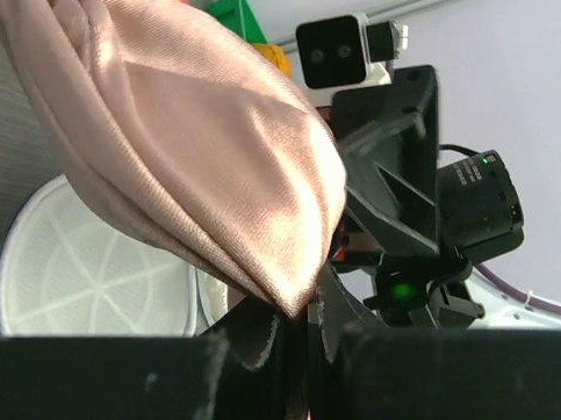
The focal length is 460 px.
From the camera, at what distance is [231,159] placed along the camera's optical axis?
11.2 cm

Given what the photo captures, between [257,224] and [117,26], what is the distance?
6.0cm

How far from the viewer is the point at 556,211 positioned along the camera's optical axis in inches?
31.40

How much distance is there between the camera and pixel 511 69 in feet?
2.798

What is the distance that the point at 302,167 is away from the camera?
12.0 cm

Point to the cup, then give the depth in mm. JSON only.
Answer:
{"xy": [210, 297], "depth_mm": 417}

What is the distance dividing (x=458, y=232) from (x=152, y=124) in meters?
0.234

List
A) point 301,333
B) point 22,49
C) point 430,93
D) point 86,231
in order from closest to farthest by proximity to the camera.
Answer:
point 301,333, point 22,49, point 430,93, point 86,231

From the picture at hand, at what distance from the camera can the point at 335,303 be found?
0.094m

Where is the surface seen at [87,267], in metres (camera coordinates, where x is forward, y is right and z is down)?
(0.317, -0.130, 0.039)

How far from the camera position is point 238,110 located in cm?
11.8

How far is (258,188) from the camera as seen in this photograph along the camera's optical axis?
0.364 ft

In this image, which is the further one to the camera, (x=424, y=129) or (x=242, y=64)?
(x=424, y=129)

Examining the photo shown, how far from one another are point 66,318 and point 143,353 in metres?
0.295

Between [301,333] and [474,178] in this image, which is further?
[474,178]

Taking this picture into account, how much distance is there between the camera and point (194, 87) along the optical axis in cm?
11.8

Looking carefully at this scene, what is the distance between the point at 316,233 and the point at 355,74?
19.0 cm

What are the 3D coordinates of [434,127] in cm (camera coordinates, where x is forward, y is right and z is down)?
(22.0, 7.6, -4.1)
